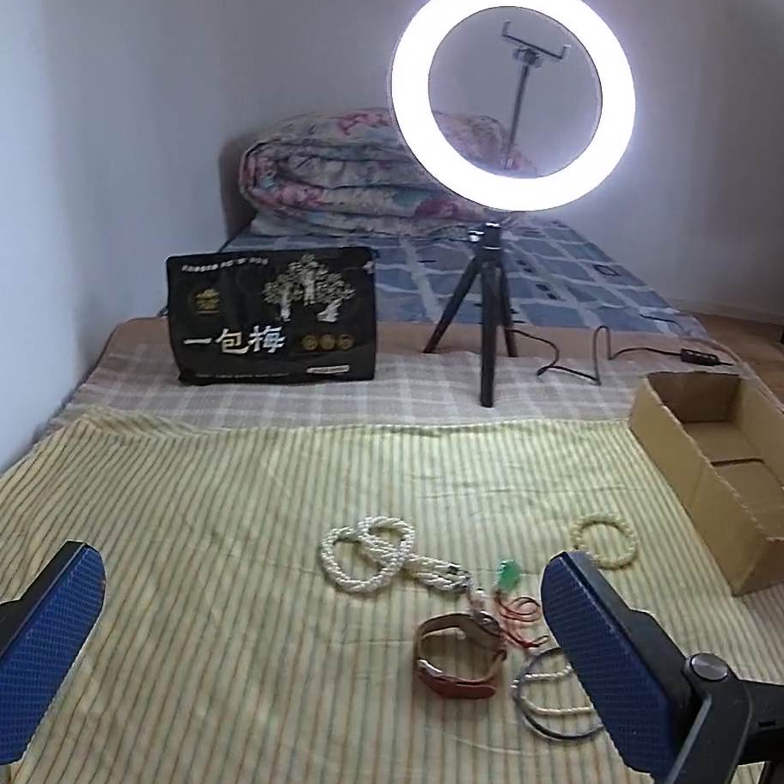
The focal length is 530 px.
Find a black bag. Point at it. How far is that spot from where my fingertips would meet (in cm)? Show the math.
Where the fingertips would meet: at (316, 537), depth ≈ 13.1 cm
Black bag: at (273, 318), depth ≈ 59.0 cm
Ahead = object depth − fingertip depth = 59.0 − 13.1 = 45.9 cm
Right of the fingertips ≈ -4.9 cm
Down from the fingertips ≈ -12.6 cm
Distance = √(ahead² + right² + down²) = √(45.9² + (-4.9)² + (-12.6)²) = 47.8 cm
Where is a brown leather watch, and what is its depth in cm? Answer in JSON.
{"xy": [460, 653], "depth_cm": 30.5}
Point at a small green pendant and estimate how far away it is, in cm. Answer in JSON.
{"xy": [507, 572], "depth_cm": 35.8}
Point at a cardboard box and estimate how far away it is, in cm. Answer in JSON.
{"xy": [746, 477], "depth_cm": 41.5}
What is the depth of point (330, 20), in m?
1.38
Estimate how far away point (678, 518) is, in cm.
38.7
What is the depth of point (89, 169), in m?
0.59
